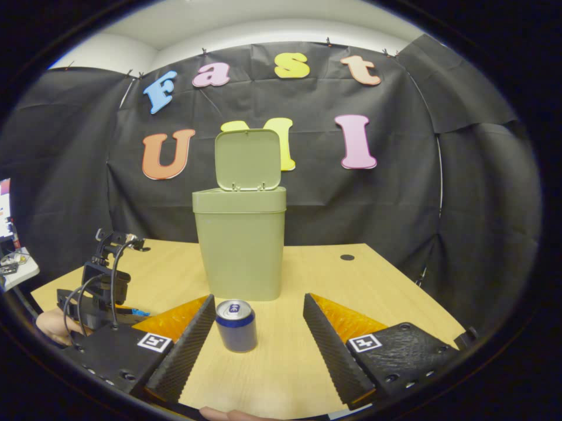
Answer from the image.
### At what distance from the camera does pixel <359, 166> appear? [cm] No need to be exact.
75

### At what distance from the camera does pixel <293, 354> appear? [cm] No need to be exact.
23

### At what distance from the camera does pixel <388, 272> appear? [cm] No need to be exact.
50

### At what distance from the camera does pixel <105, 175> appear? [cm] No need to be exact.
66

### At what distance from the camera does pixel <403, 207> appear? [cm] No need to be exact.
75

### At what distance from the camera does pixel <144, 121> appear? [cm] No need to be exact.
76

